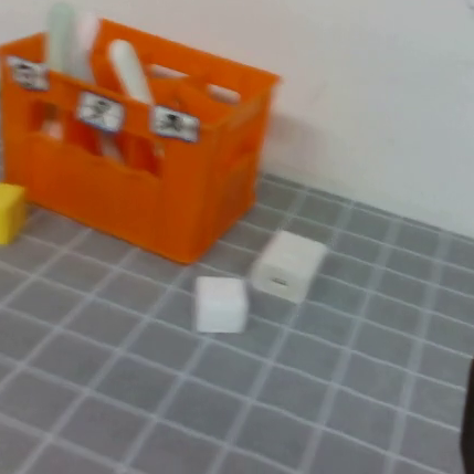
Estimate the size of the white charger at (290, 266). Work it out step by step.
Real size ≈ 4.5 cm
Opposite edges: (262, 253), (313, 277)
Size in pixels = sqrt((313 - 262)^2 + (277 - 253)^2) = 56 px
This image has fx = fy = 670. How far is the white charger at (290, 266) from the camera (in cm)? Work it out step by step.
Distance = focal length * real size / size in pixels = 670 * 4.5 / 56 = 53.8 cm
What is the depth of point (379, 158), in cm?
66.7
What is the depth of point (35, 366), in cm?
43.7
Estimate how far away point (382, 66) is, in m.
0.62
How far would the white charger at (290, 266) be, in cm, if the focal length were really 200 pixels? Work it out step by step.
Distance = focal length * real size / size in pixels = 200 * 4.5 / 56 = 16.1 cm
